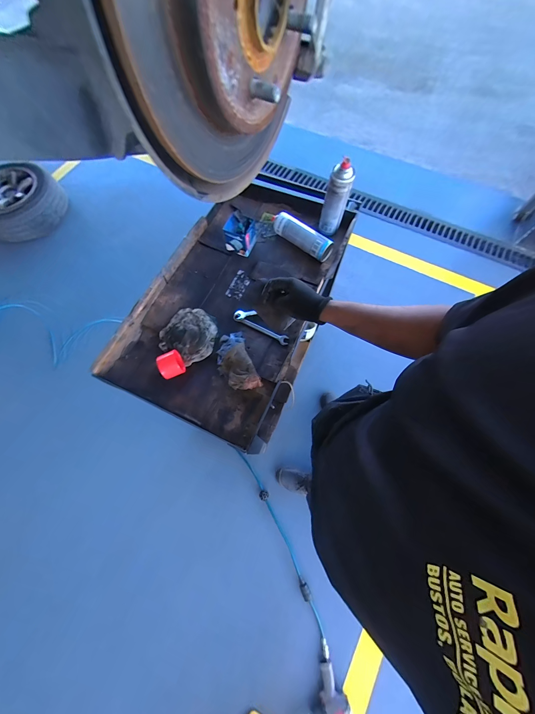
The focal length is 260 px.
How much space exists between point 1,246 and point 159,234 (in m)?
1.138

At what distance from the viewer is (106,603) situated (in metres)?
1.274

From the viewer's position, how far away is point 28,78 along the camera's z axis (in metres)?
0.216

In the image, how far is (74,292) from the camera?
5.811 ft

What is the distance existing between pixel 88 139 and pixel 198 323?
0.513 metres

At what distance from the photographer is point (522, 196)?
1.841 metres

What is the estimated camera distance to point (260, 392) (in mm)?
689

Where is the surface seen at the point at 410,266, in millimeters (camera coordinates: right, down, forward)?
(951, -601, 1741)

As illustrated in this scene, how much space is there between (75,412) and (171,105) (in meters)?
1.993

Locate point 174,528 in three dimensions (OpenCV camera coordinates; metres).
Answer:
(-0.489, 0.897, 1.375)

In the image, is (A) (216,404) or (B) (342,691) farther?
(B) (342,691)

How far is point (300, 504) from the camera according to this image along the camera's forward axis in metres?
1.221

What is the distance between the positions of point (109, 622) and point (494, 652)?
178.0 cm

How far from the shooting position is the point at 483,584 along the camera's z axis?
15.7 centimetres

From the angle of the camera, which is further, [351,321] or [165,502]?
[165,502]

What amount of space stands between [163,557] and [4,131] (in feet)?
5.406

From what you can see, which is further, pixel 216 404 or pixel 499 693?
pixel 216 404

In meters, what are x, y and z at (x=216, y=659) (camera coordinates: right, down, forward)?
(-0.223, 1.319, 1.145)

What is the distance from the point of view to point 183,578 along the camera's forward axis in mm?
1284

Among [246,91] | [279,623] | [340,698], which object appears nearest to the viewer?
[246,91]

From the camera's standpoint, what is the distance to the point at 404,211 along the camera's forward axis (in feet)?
6.055

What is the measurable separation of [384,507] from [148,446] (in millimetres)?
1613

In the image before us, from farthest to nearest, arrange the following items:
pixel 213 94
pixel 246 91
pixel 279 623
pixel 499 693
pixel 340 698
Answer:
pixel 279 623
pixel 340 698
pixel 246 91
pixel 213 94
pixel 499 693
